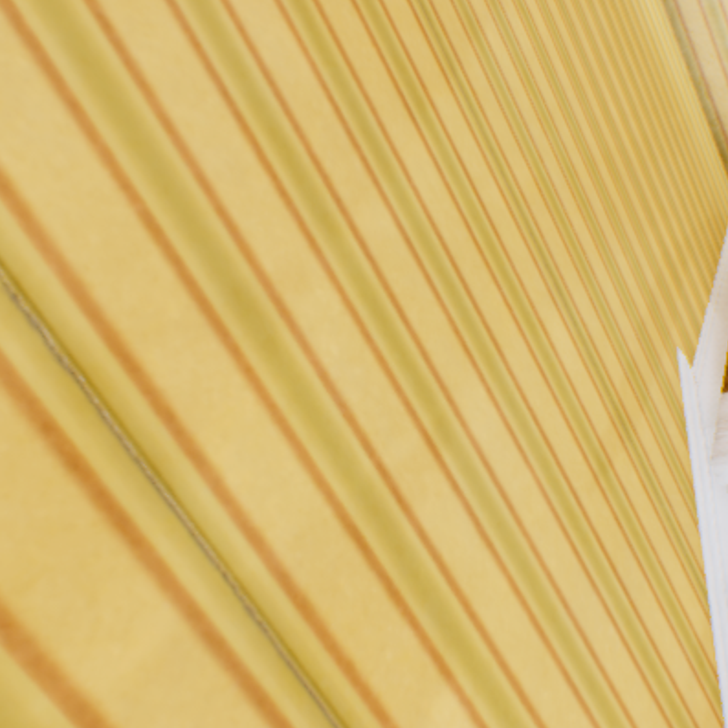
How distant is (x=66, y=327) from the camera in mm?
425

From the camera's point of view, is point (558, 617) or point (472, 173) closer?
point (558, 617)

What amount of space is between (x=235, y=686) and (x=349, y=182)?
1.75ft

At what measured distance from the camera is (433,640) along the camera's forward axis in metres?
0.57

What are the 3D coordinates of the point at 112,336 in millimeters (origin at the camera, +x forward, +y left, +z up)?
(445, 181, 18)

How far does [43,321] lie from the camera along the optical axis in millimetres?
415

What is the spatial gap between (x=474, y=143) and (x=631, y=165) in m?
0.92

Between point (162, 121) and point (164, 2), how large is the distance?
13 centimetres

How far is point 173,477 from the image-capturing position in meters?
0.44

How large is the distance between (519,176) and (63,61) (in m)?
0.77

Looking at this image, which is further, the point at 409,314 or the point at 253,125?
the point at 409,314

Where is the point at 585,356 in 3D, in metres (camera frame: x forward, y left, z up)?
(1.05, -0.41, 0.01)

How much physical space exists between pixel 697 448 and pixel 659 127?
50.1 inches

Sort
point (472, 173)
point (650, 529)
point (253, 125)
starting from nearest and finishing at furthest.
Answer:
point (253, 125)
point (472, 173)
point (650, 529)

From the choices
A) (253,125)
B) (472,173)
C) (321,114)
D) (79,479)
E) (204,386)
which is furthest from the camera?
(472,173)

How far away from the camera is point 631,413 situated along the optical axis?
114 cm

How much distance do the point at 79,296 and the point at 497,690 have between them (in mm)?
568

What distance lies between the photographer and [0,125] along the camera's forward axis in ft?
1.45

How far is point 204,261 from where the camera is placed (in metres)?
0.52

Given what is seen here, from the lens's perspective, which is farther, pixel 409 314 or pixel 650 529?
pixel 650 529

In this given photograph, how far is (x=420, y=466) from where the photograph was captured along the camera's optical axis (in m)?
0.64

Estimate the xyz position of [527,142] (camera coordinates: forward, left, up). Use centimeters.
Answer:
(114, -31, 42)

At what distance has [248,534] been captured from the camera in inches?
18.4
